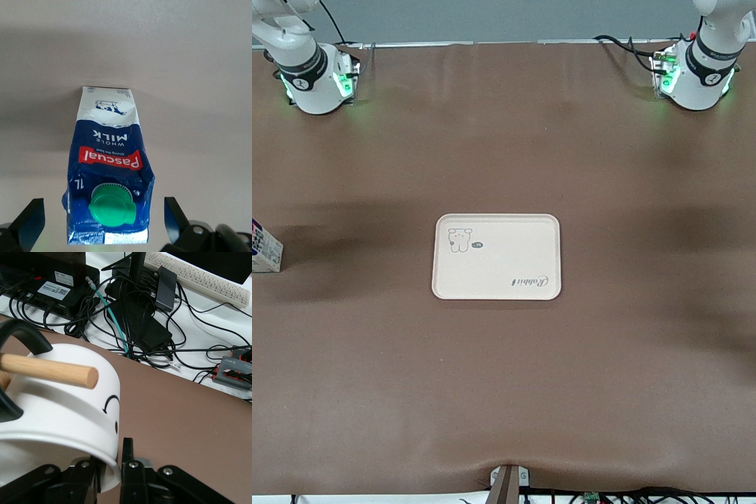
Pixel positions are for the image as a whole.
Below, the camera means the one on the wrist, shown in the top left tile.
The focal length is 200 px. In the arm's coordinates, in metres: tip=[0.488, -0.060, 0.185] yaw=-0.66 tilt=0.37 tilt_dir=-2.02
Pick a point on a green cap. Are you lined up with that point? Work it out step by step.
Green cap: at (111, 206)
Spot straight below the gripper: (104, 200)
Error right in the picture ≈ 0.005 m
Error up in the picture ≈ 0.014 m, ignoring height (the point only appears below the landing spot because of the viewpoint)
Picture right, in the arm's axes = (cos(yaw), sin(yaw)) = (cos(-0.66), sin(-0.66)) = (0.790, -0.613)
Picture up, in the arm's axes = (-sin(yaw), cos(yaw)) = (0.613, 0.790)
Move = error right × picture right + error up × picture up = 0.005 × (0.790, -0.613) + 0.014 × (0.613, 0.790) = (0.013, 0.008) m
Target = tip + move = (0.488, -0.060) + (0.013, 0.008) = (0.501, -0.052) m
Distance to move = √(0.013² + 0.008²) = 0.015 m
Lined up (within 0.02 m)? 0.015 < 0.02, so yes
